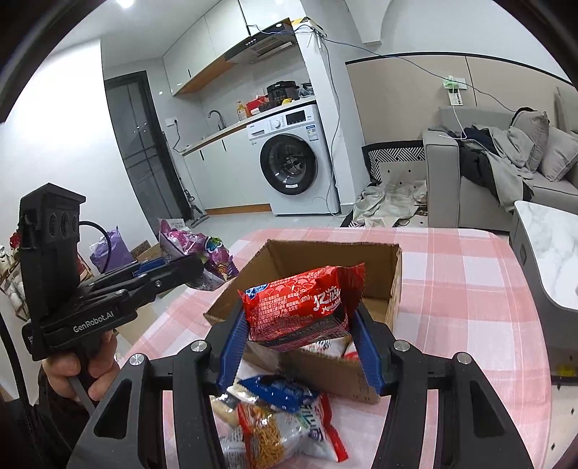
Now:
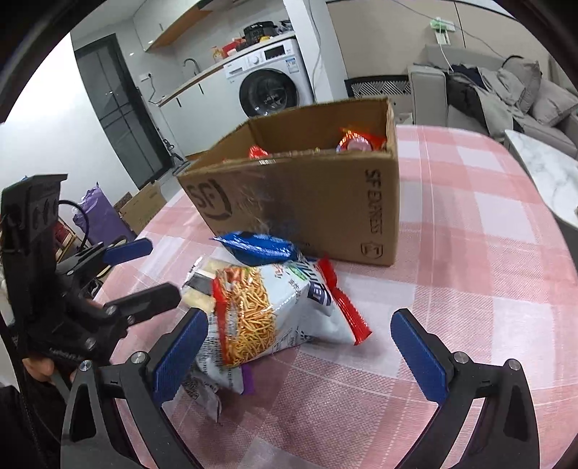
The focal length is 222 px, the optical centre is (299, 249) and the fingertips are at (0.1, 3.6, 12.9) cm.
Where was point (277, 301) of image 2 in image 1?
[287, 439]
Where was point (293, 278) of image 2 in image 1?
[299, 425]
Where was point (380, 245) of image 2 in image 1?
[367, 396]
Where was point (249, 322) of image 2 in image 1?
[268, 451]
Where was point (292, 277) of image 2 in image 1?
[297, 425]
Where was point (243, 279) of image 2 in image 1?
[263, 420]
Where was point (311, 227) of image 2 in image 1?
[315, 379]
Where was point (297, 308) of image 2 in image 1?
[299, 443]
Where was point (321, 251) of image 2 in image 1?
[322, 390]
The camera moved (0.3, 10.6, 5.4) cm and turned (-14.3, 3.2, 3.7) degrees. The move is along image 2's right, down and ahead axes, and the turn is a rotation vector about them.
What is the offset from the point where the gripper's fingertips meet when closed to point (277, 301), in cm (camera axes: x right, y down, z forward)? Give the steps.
Same point in image 1: (287, 439)
Lens distortion: too large to triangulate
Depth by eye ≈ 13.6 cm
Right of the camera = (x - centre x) · depth / focal length = (277 - 299) · 13.6 / 222 = -1.3 cm
Down from the camera = (y - centre y) · depth / focal length = (301 - 249) · 13.6 / 222 = 3.2 cm
From the fingertips = (right, down, depth) - fingertips = (-1.3, 3.2, 13.6) - (0.1, 3.6, 12.9) = (-1.4, -0.4, 0.7) cm
If I closed now, would that point be between the fingertips? maybe
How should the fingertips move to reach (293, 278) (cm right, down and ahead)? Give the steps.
Same point in image 1: (299, 425)
Lens distortion: too large to triangulate
Depth by eye ≈ 14.8 cm
Right of the camera = (x - centre x) · depth / focal length = (293 - 299) · 14.8 / 222 = -0.4 cm
Down from the camera = (y - centre y) · depth / focal length = (278 - 249) · 14.8 / 222 = 1.9 cm
From the fingertips = (right, down, depth) - fingertips = (-0.4, 1.9, 14.8) - (0.1, 3.6, 12.9) = (-0.5, -1.7, 1.9) cm
If I closed now, would that point be between the fingertips? no
